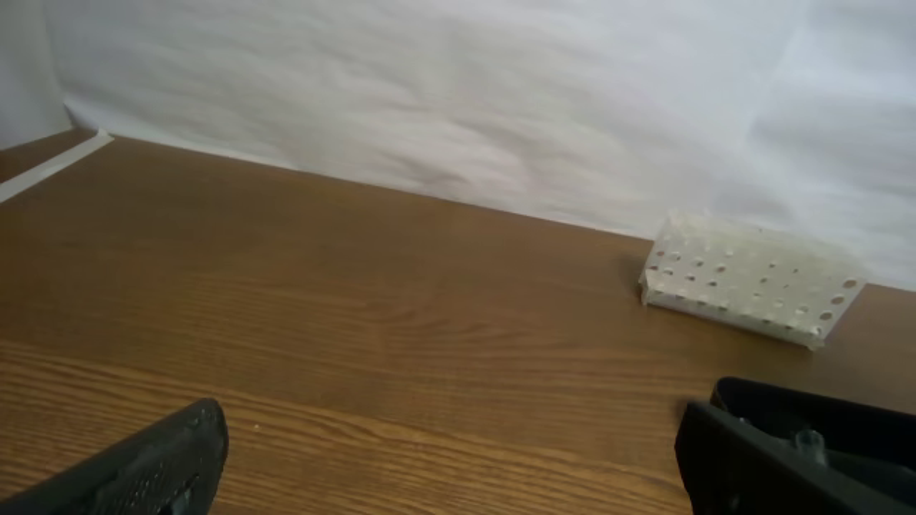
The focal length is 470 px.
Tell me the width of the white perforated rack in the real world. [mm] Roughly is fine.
100 mm.

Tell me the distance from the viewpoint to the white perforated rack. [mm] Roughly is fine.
448 mm.

